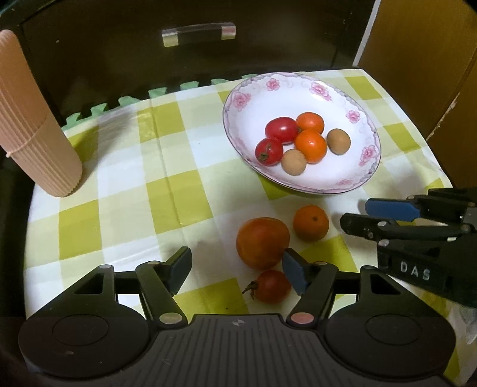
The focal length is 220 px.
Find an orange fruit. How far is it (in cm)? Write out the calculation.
Position in the image: (262, 241)
Endpoints: (257, 269), (267, 217)
Span in the image = √((267 - 257)² + (269 - 217)²) = 53 px
Physical span ≈ 4.1 cm
Distance = focal length × physical span / span in the image = 220 × 4.1 / 53 = 17.0 cm
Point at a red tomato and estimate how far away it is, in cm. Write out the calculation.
Position in the image: (282, 128)
Endpoints: (267, 123), (297, 134)
Span in the image = √((297 - 267)² + (134 - 123)²) = 32 px
Physical span ≈ 3.3 cm
Distance = focal length × physical span / span in the image = 220 × 3.3 / 32 = 22.7 cm
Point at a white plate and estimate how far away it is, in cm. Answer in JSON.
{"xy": [265, 97], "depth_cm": 26.0}
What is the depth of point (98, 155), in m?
0.22
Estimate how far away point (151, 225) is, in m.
0.19
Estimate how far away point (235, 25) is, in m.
0.22
